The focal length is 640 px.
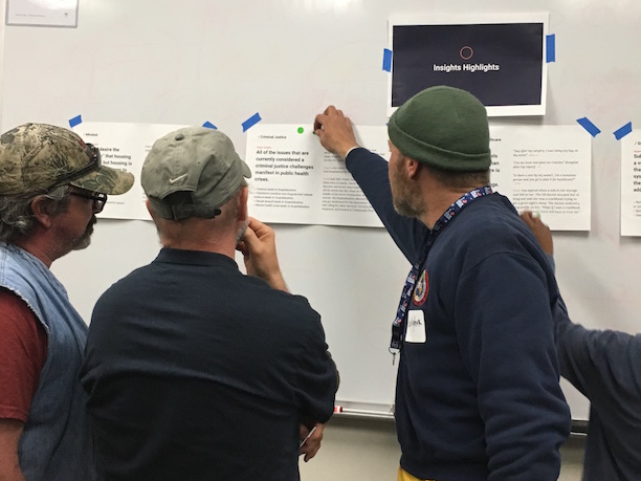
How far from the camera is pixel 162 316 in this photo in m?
1.06

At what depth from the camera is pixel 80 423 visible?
127cm

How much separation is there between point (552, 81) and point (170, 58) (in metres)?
1.07

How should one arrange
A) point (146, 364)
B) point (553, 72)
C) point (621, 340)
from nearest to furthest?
point (146, 364)
point (621, 340)
point (553, 72)

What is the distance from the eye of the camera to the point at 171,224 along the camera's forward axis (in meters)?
1.13

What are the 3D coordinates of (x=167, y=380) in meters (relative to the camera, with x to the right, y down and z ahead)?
(-0.24, 0.22, 1.04)

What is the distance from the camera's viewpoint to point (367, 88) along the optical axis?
5.69 ft

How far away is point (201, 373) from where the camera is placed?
3.37 ft

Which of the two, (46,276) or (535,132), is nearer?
(46,276)

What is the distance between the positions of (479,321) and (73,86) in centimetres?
141

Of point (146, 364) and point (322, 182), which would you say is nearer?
point (146, 364)

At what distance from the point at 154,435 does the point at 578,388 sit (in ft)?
2.78

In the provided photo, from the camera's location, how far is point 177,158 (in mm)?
1108

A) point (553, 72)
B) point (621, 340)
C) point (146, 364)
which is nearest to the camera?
point (146, 364)

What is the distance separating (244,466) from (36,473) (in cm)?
40

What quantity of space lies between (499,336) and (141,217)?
1.17 metres

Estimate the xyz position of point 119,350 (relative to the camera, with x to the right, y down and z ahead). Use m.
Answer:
(-0.32, 0.18, 1.08)

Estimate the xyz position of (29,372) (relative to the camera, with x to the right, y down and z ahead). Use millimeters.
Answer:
(-491, 223, 1144)

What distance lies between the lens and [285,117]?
70.6 inches

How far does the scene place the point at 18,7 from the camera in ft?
6.38

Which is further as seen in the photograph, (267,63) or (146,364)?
(267,63)

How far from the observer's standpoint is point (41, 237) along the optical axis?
4.11 ft

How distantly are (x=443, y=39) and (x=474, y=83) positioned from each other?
15 centimetres
